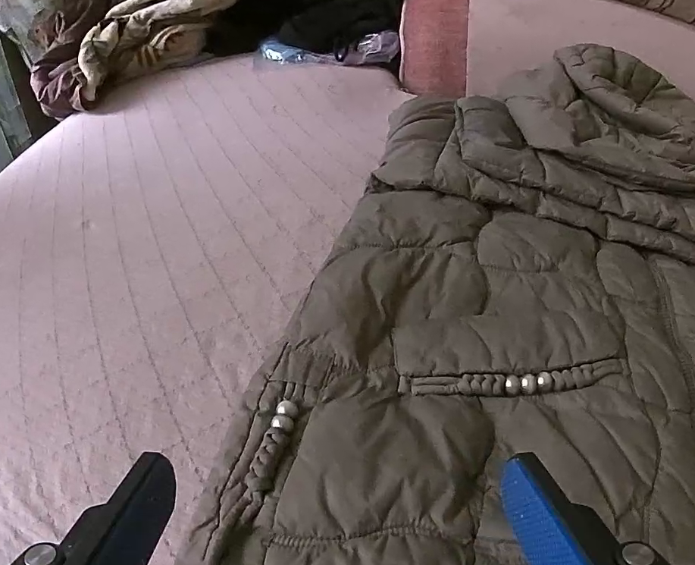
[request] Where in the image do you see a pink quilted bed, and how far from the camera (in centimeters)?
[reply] (99, 294), 34.6 cm
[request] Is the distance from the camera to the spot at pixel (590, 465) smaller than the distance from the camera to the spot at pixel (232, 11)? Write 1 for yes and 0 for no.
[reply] 1
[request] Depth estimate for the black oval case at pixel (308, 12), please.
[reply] The camera can't see the black oval case from here.
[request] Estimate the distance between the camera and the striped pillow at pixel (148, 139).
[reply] I can't spot any striped pillow.
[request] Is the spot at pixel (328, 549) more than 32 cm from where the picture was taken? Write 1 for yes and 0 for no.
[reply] 0
